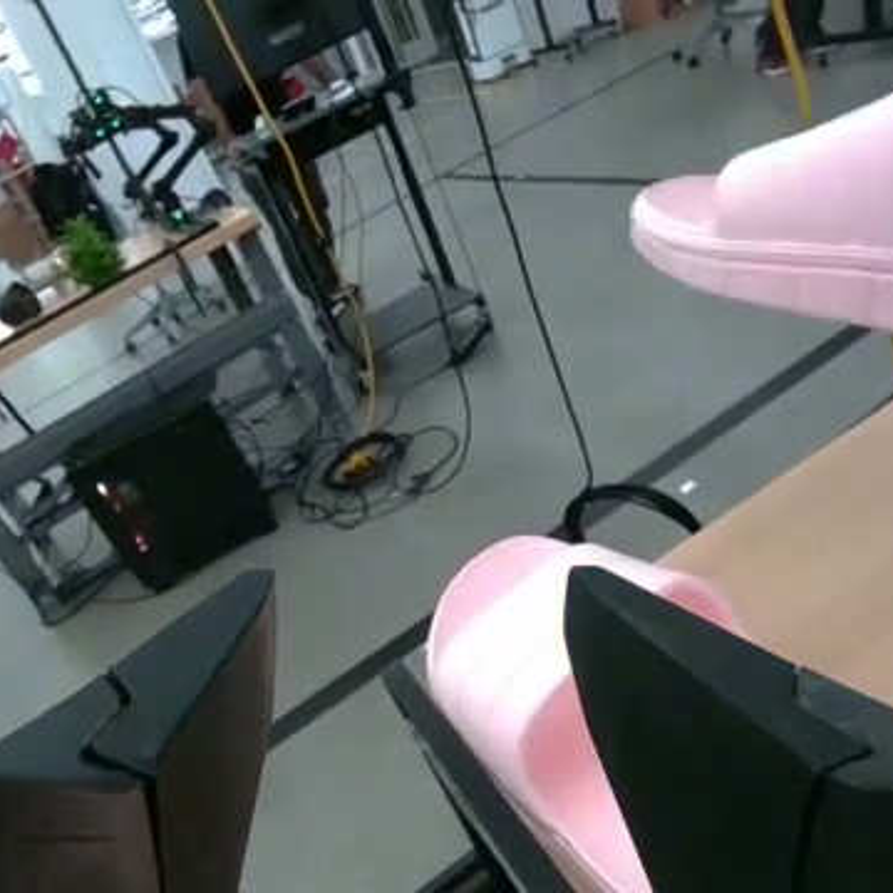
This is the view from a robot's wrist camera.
How much more forward travel do the fingers need to be level with the resting pink slide at (519,683) (cm)? Answer in JSON. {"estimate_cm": 12.7}
what correction lines the end effector up with the resting pink slide at (519,683)? horizontal and vertical
(Unit: cm) Answer in JSON. Use signs: + is left and down. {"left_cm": -4.8, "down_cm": 10.6}
